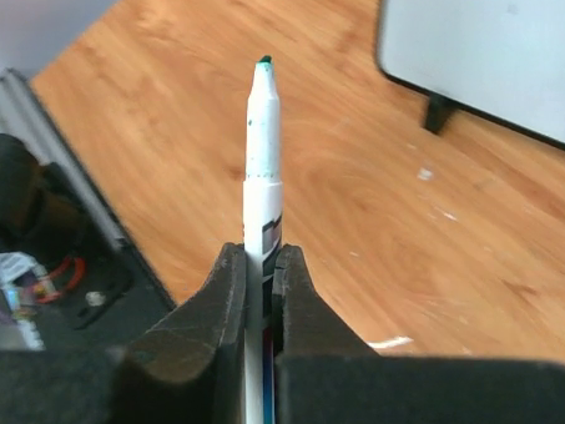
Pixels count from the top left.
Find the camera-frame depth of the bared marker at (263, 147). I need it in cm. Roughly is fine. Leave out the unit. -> 13
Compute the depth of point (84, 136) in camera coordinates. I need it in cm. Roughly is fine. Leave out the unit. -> 60
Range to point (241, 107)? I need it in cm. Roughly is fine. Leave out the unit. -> 53
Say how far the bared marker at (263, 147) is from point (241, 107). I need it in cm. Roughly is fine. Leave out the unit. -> 41
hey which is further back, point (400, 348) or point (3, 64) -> point (3, 64)
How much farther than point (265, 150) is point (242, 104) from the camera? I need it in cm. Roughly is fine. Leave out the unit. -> 40
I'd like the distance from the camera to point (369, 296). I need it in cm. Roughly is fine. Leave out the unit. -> 41
